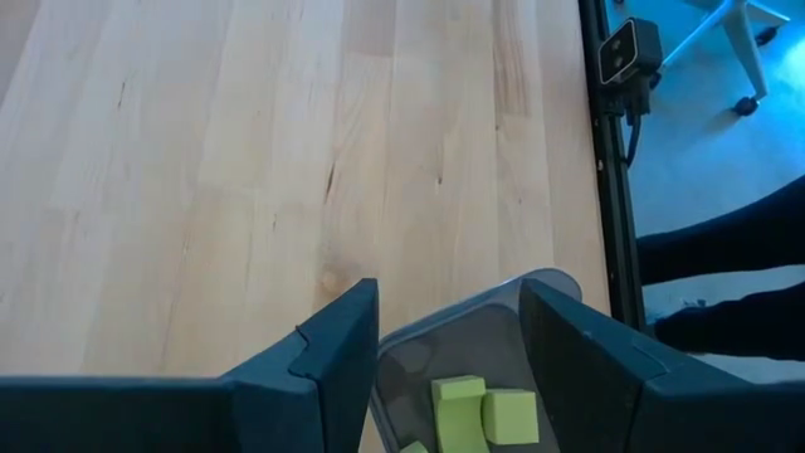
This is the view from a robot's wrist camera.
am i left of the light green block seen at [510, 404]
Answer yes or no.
yes
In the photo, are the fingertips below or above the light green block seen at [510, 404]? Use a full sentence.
In the photo, the fingertips are above the light green block seen at [510, 404].
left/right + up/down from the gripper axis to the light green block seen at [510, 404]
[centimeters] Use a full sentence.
To line the gripper up with the light green block seen at [510, 404] in its own frame, it should move 5.6 cm right and 13.9 cm down.
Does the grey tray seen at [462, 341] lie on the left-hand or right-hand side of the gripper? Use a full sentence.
In the photo, the grey tray seen at [462, 341] is found to the right of the gripper.
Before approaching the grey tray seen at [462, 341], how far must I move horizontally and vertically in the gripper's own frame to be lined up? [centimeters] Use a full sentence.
The sideways and vertical offset from the gripper's axis to the grey tray seen at [462, 341] is 3.0 cm right and 12.3 cm down.
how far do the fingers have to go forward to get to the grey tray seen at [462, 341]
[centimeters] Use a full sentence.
The gripper's remaining advance to be level with the grey tray seen at [462, 341] is 15.7 cm.
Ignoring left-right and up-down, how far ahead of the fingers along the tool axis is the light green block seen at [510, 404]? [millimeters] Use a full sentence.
The axial distance from the jaws to the light green block seen at [510, 404] is 111 mm.
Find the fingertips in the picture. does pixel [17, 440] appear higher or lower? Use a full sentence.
In the picture, pixel [17, 440] appears lower than the fingertips.
